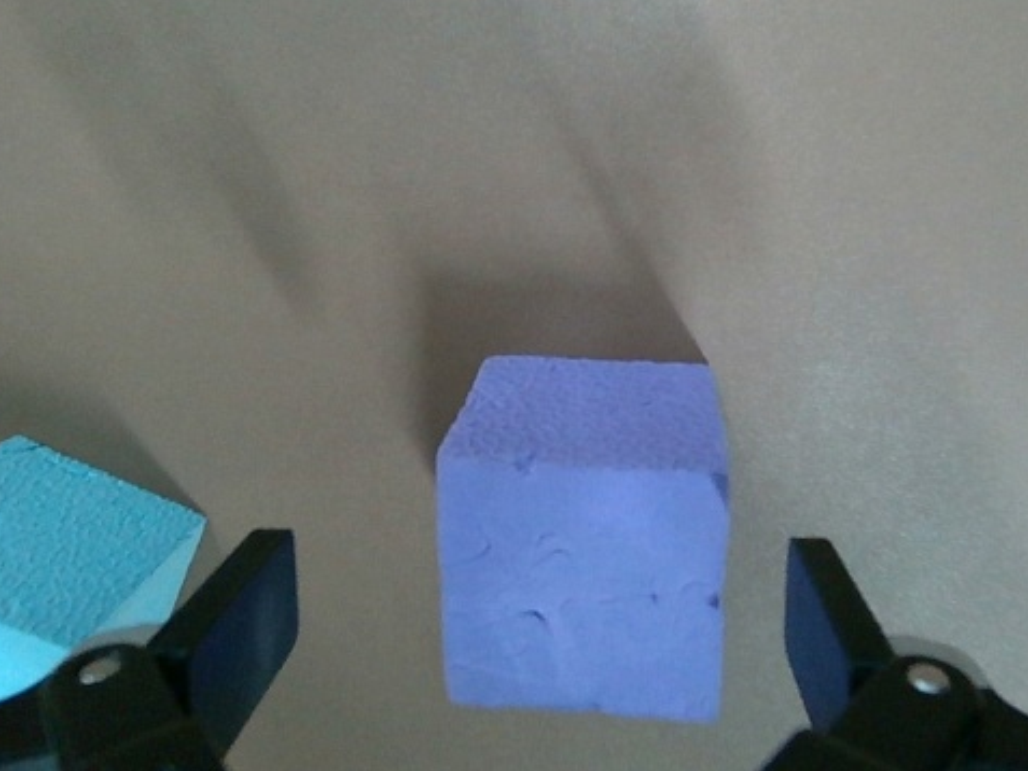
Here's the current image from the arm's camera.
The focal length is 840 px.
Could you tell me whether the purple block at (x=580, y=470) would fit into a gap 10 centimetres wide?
yes

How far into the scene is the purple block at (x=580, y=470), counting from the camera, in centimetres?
approximately 16 centimetres

